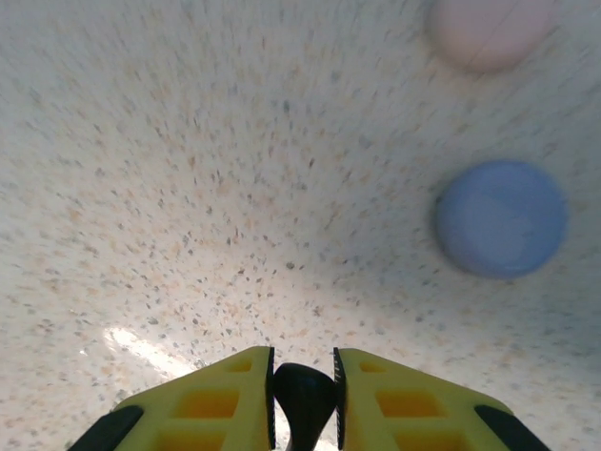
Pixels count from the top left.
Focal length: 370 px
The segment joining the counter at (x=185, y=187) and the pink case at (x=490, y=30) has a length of 14.9 centimeters.
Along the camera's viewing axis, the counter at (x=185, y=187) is 17.8 centimeters out.
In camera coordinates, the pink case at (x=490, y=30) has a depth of 15.3 centimeters.
